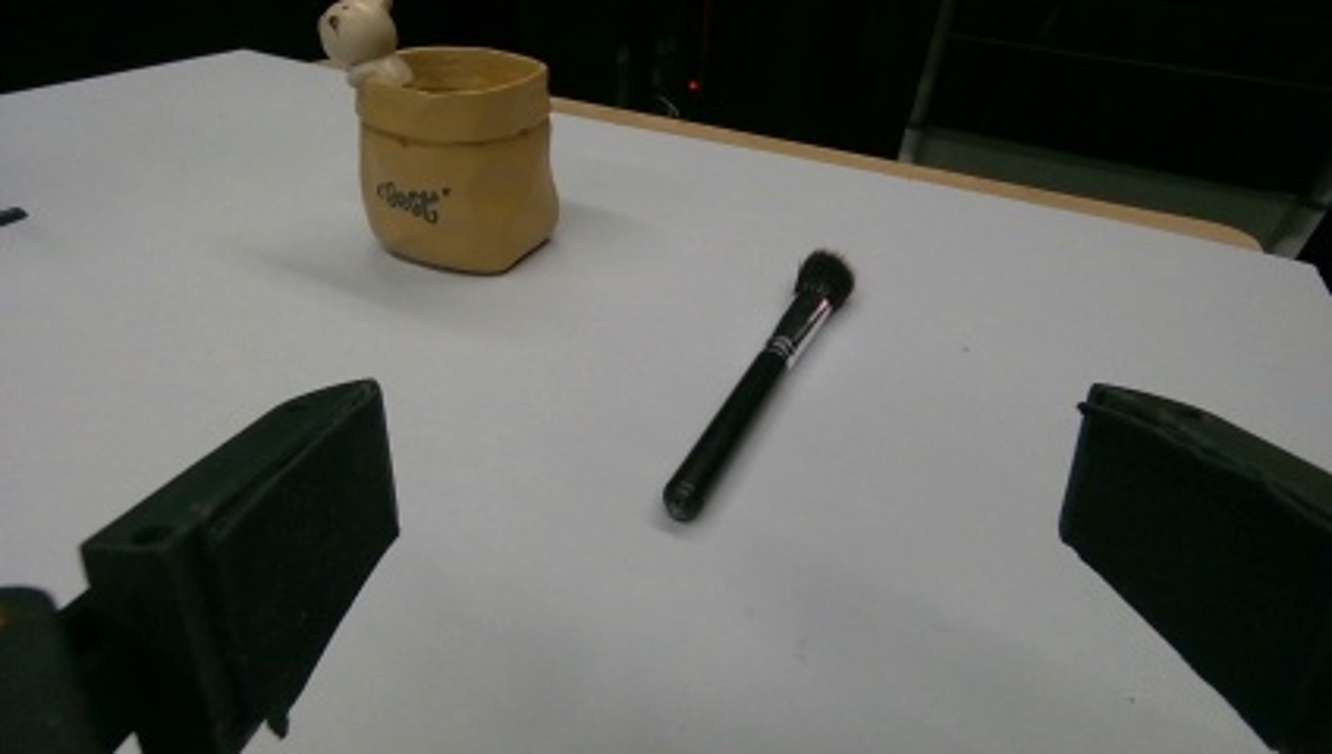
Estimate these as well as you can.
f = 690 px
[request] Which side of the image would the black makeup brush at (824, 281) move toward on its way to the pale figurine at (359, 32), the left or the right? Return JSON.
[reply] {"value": "left"}
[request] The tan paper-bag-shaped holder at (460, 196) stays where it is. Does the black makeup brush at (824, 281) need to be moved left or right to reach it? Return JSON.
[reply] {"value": "left"}
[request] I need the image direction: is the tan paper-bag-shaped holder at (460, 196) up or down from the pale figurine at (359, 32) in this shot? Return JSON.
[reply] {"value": "down"}
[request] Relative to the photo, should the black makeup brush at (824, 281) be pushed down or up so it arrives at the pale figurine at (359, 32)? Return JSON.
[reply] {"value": "up"}
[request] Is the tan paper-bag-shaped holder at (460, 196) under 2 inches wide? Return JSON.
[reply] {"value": false}
